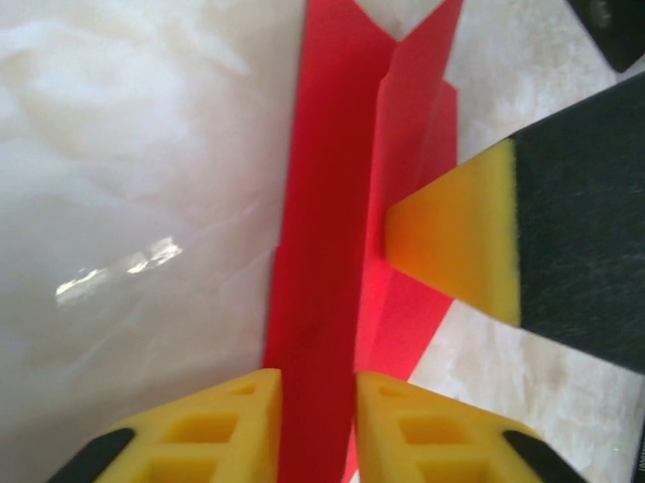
### Now determine: pixel 330,19 or pixel 243,90, which is farther from the camera?
pixel 330,19

### Please tell me whether pixel 137,94 or pixel 515,45 is farther from the camera.
pixel 515,45

### Please tell me the depth of the paper plane at 323,201 as seen from the camera. I need it in inches. Digits only.
4.6

